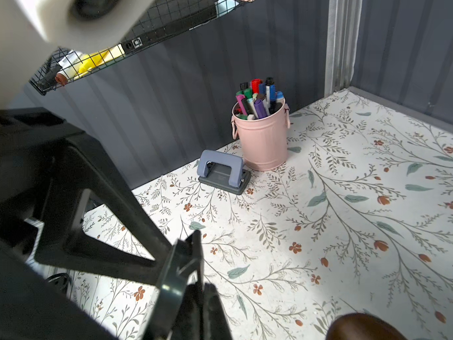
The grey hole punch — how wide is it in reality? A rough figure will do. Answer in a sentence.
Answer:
For the grey hole punch, the width is 3 in.
